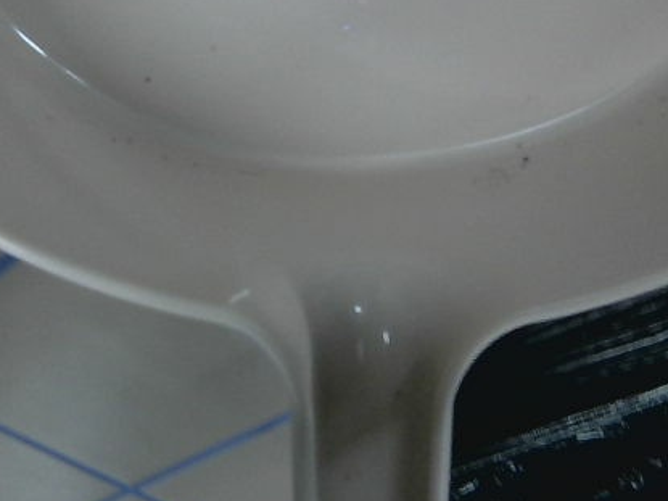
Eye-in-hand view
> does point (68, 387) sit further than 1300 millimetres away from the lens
no
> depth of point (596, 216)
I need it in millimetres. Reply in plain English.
Point (596, 216) appears at a camera distance of 156 millimetres.
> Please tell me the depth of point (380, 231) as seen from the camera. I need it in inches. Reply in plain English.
The camera sees point (380, 231) at a depth of 6.8 inches.
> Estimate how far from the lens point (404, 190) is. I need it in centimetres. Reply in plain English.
From where the picture was taken, point (404, 190) is about 17.9 centimetres away.
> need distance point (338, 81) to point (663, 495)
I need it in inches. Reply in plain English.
Taking depth into account, point (338, 81) and point (663, 495) are 14.6 inches apart.
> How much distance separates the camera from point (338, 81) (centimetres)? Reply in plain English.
Measured from the camera, point (338, 81) is 17.5 centimetres away.
